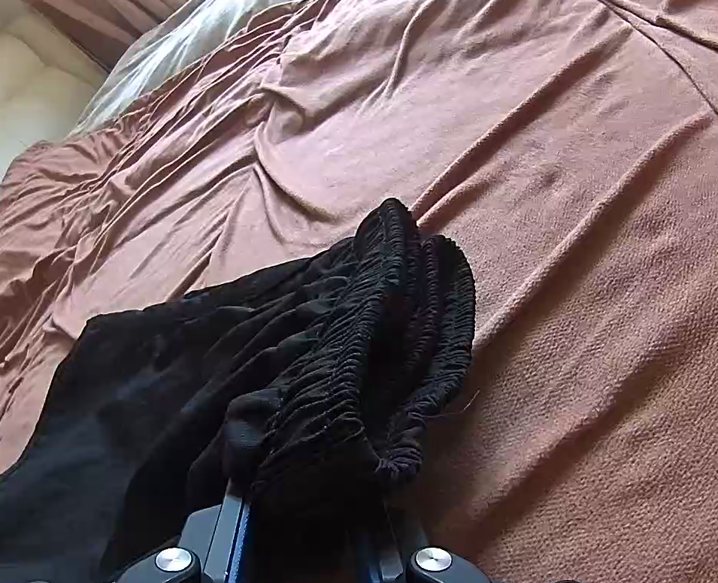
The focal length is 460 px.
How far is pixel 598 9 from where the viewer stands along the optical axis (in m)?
0.22

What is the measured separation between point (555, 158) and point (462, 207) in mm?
45

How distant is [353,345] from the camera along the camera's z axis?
4.17 inches

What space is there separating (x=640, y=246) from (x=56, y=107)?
1674 mm

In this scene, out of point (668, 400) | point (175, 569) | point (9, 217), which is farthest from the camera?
point (9, 217)

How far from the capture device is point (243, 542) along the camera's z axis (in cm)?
8.0

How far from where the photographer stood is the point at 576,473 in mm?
110

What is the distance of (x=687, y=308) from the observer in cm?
11.4

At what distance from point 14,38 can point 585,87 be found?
1.92 metres

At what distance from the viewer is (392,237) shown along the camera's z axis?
0.13 metres

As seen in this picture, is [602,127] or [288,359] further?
[602,127]

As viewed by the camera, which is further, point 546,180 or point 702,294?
point 546,180

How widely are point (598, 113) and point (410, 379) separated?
0.504 ft

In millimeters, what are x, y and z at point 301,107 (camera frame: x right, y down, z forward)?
(-39, -139, 335)

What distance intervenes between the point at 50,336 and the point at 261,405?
1.933 ft

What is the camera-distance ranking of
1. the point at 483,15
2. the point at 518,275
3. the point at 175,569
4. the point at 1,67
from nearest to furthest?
1. the point at 175,569
2. the point at 518,275
3. the point at 483,15
4. the point at 1,67

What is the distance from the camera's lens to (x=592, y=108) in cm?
18.2

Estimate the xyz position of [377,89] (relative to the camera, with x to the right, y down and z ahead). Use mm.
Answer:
(15, -135, 295)

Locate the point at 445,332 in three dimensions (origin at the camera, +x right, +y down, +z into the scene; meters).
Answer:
(0.022, 0.010, 0.120)

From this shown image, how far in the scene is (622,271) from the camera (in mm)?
133

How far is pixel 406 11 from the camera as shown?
31.5 cm

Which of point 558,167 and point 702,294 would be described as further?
point 558,167
